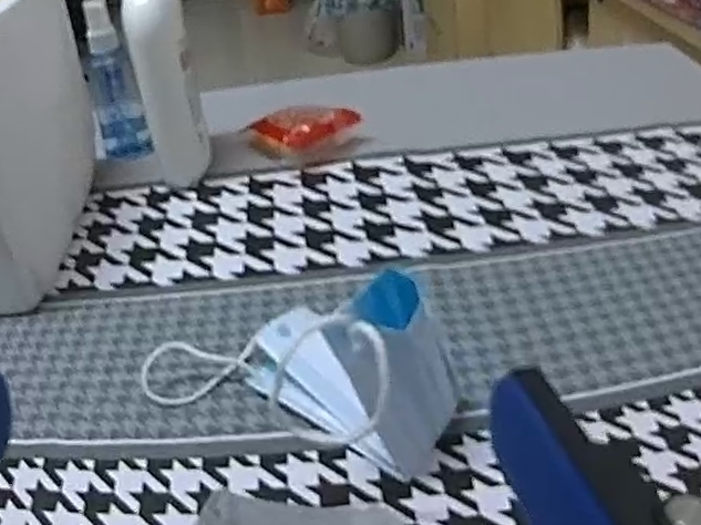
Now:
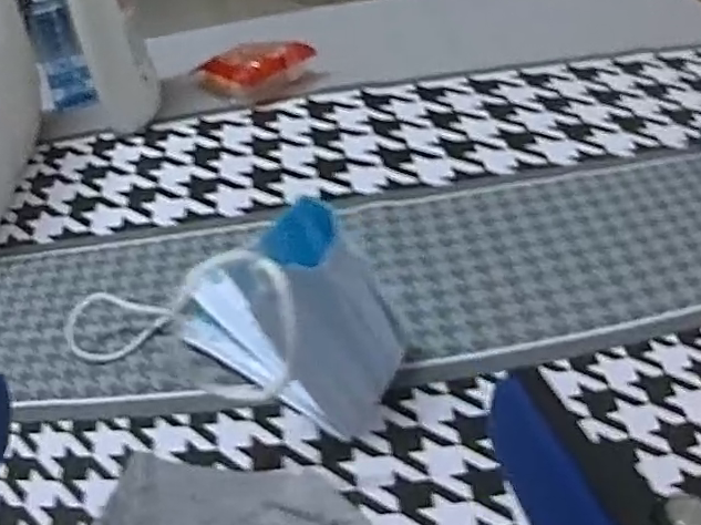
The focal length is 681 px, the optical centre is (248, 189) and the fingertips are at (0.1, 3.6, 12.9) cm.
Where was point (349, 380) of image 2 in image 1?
[414, 428]
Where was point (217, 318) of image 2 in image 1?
[285, 368]
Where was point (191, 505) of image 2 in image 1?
out of view
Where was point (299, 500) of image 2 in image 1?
out of view
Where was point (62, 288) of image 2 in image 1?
[128, 334]
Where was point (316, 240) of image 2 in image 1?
[396, 306]
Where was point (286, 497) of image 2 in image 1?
out of view
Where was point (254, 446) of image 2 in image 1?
[321, 485]
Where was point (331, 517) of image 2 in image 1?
out of view
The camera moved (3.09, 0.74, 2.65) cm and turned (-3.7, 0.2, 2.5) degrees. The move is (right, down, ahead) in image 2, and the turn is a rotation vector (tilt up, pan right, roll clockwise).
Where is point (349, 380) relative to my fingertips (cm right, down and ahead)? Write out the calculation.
Match in image 1: (414, 428)
Lens distortion: too large to triangulate
Estimated depth: about 21.6 cm
Right of the camera: about 3.3 cm
Down from the camera: about 6.3 cm
Offset = (right, down, depth) - fingertips = (3.3, 6.3, 21.6) - (0.1, 3.6, 12.9) = (3.2, 2.7, 8.7) cm
Between the fingers? no
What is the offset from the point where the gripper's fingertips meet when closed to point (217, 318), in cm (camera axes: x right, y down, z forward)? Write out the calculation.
Match in image 1: (285, 368)
Lens distortion: small
With the camera's turn undone = (285, 368) rotated by (3.7, -0.2, -2.5) degrees = (289, 320)
Disparity in x = 289 - 217 = 72 px
Pixels from centre = 289 - 248 = 41 px
Depth = (focal length * move right - pixels from centre * move ahead) / disparity = (681 * 3.09 - 41 * 2.65) / 72 = (2104.29 - 108.65) / 72 = 1995.64 / 72 = 27.7 cm
Right of the camera = (x - centre x) * depth / focal length = (217 - 248) * 27.7 / 681 = -1.3 cm
Down from the camera = (y - centre y) * depth / focal length = (318 - 189) * 27.7 / 681 = 5.2 cm
Offset = (right, down, depth) - fingertips = (-1.3, 5.2, 27.7) - (0.1, 3.6, 12.9) = (-1.4, 1.6, 14.8) cm
Between the fingers? no
